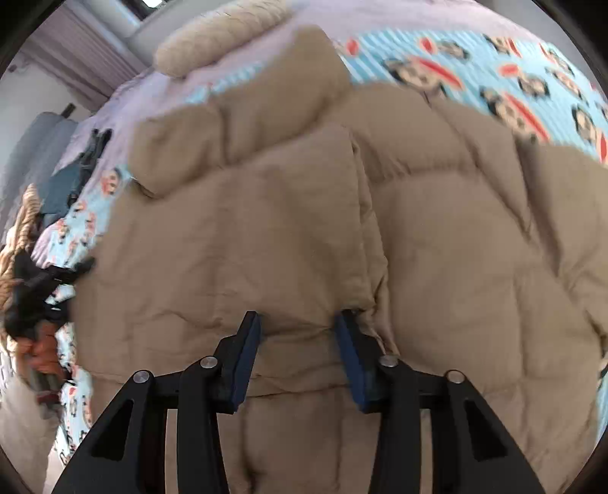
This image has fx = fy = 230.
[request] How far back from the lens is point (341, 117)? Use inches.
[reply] Approximately 4.6 inches.
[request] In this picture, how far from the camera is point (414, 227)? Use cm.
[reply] Approximately 10.4 centimeters.
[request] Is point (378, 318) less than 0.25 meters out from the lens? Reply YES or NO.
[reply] YES.
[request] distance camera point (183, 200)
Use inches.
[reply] Approximately 5.7 inches.
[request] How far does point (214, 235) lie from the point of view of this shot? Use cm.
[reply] Approximately 13.0 centimeters.
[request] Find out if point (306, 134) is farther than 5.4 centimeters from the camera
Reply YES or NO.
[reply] YES.
